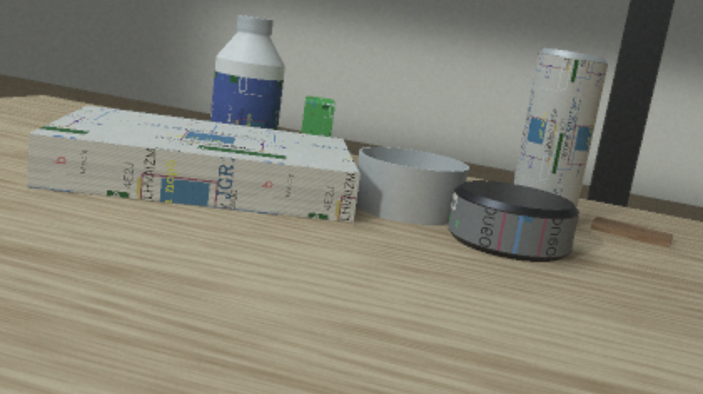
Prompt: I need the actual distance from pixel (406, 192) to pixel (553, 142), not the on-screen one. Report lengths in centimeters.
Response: 13 cm.

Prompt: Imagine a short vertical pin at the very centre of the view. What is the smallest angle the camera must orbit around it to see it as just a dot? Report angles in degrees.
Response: 77°.

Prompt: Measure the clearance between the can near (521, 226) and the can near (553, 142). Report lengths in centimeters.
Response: 3 cm.

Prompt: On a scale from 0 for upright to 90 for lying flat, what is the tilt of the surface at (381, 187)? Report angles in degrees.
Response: 3°.

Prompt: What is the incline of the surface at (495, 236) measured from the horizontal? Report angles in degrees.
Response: 90°.

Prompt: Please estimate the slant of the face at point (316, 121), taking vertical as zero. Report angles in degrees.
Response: 0°.

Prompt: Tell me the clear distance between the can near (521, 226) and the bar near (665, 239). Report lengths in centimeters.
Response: 7 cm.

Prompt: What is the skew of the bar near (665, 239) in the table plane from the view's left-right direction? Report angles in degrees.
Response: 28°.

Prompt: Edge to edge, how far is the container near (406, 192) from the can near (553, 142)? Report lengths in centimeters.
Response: 5 cm.

